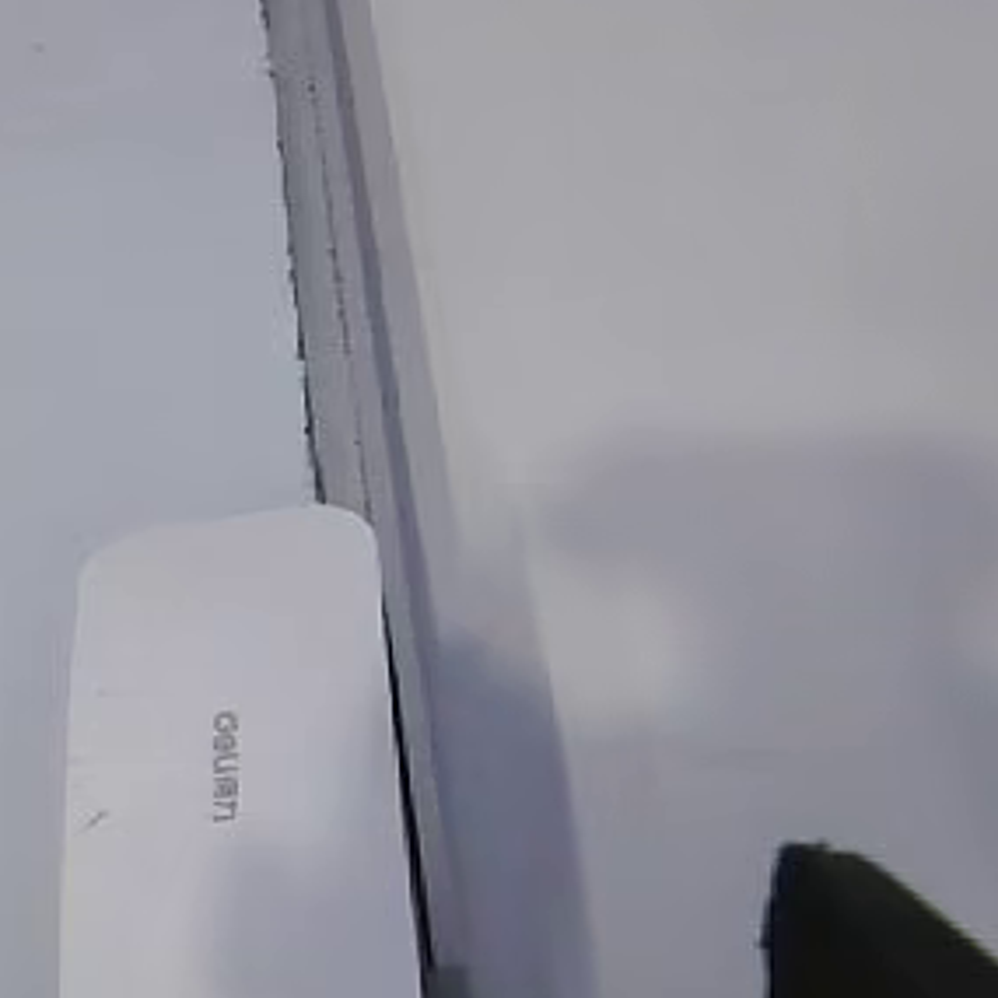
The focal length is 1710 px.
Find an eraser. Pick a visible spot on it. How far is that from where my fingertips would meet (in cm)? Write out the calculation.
Where the fingertips would meet: pixel (317, 965), depth ~ 12.1 cm
Eraser: pixel (243, 831), depth ~ 30.1 cm
Forward = object depth - fingertip depth = 30.1 - 12.1 = 18.0 cm
Right of the fingertips ~ -1.5 cm
Down from the fingertips ~ 1.4 cm
Straight-line distance = sqrt(forward**2 + right**2 + down**2) = sqrt(18.0**2 + (-1.5)**2 + 1.4**2) = 18.1 cm
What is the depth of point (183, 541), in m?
0.352
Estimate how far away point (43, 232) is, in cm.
45.2
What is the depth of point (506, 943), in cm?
33.1
